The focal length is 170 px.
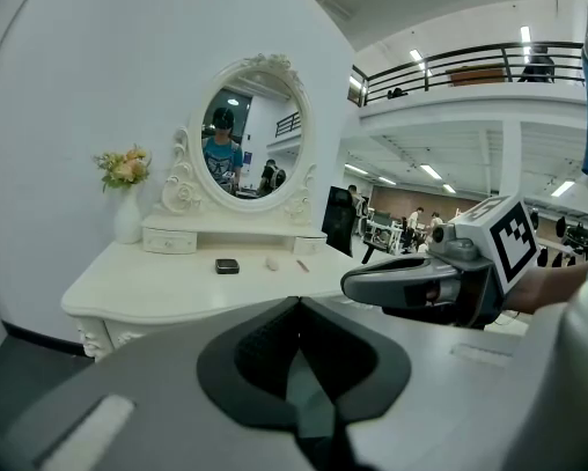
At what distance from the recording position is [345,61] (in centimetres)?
72.8

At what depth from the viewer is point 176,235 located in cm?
49.9

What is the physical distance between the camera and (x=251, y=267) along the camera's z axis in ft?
1.849

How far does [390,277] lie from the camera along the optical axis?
0.445ft

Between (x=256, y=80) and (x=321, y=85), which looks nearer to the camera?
(x=256, y=80)

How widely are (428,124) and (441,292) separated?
285.8 centimetres

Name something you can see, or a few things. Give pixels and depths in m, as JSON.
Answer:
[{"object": "compact", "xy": [227, 267], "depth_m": 0.490}]

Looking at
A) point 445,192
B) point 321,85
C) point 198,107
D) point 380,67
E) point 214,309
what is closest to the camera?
point 214,309

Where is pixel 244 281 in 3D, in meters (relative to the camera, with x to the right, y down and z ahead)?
(-0.136, 0.131, 0.477)

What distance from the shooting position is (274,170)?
0.773 metres

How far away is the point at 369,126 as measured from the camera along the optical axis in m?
2.569

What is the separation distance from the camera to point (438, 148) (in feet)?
8.779

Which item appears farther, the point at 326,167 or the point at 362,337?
the point at 326,167

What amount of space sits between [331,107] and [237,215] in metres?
0.748

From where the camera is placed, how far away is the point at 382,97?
240.1 cm

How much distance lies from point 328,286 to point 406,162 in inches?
174.59

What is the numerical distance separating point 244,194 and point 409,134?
10.502 ft

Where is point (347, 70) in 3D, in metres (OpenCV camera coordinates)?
(0.327, -0.989, 0.760)
